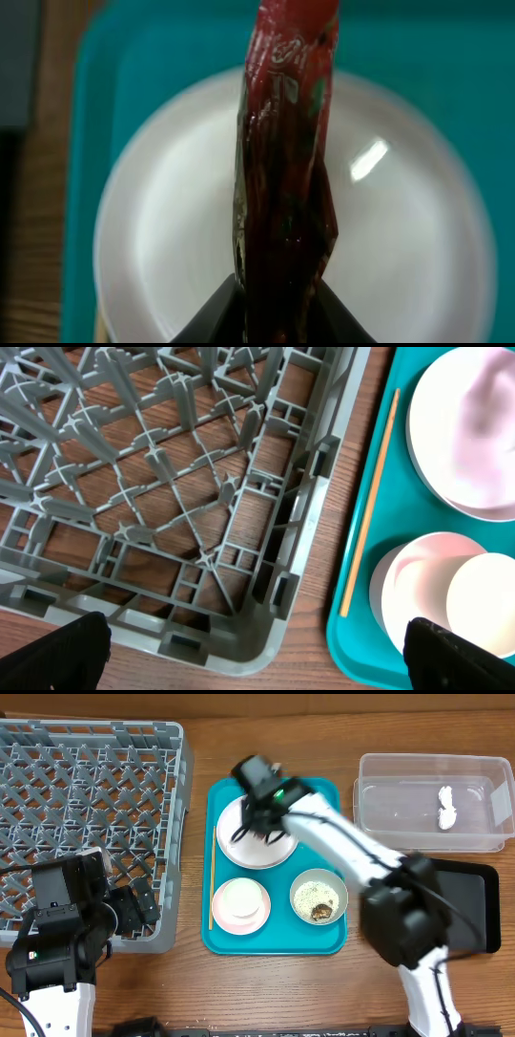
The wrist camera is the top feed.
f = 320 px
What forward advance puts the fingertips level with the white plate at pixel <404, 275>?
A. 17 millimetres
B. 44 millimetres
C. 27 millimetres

B

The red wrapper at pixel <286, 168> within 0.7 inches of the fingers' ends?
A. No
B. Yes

A

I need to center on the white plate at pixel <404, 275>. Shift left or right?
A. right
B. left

A

